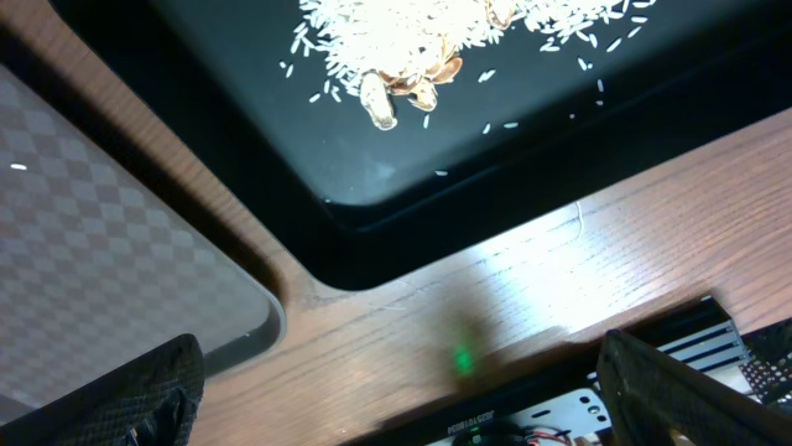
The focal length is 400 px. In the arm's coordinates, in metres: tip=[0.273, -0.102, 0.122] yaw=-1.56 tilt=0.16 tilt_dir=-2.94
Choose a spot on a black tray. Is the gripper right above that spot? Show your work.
Black tray: at (334, 179)
Spot straight below the gripper: (386, 145)
Gap right in the image ~ -0.028 m
Gap up in the image ~ -0.020 m
Image right, in the arm's axes = (cos(yaw), sin(yaw)) = (cos(-1.56), sin(-1.56)) = (0.011, -1.000)
Image up, in the arm's axes = (-sin(yaw), cos(yaw)) = (1.000, 0.011)
Move = gap right * image right + gap up * image up = -0.028 * (0.011, -1.000) + (-0.020) * (1.000, 0.011) = (-0.020, 0.028) m
New position = tip + move = (0.273, -0.102) + (-0.020, 0.028) = (0.253, -0.074) m
Length of the move = sqrt((-0.020)**2 + 0.028**2) = 0.034 m
Lined up (within 0.02 m)? 0.034 >= 0.02, so no
